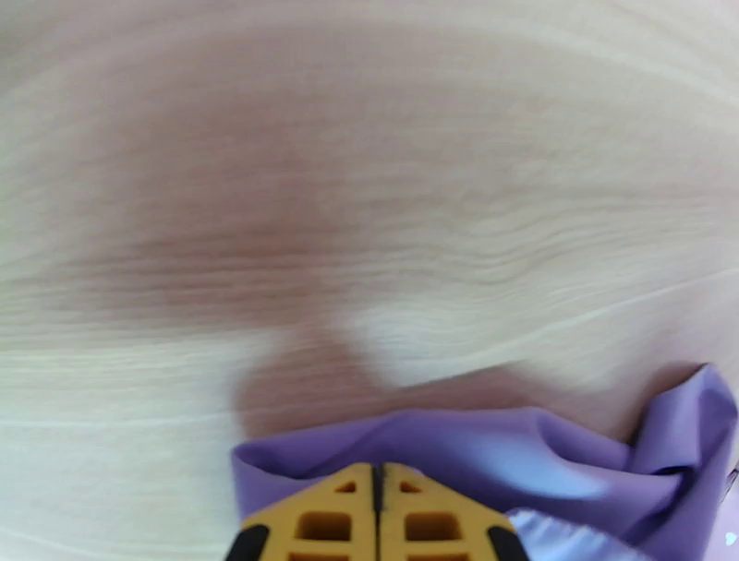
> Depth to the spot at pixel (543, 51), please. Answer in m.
Around 0.114 m
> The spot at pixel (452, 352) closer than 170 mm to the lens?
Yes
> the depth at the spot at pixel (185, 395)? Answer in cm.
Around 11.6 cm
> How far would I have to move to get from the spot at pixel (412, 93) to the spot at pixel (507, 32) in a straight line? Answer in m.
Around 0.048 m
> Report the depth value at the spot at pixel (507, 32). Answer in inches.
Around 4.3 in
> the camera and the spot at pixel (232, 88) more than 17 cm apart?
No
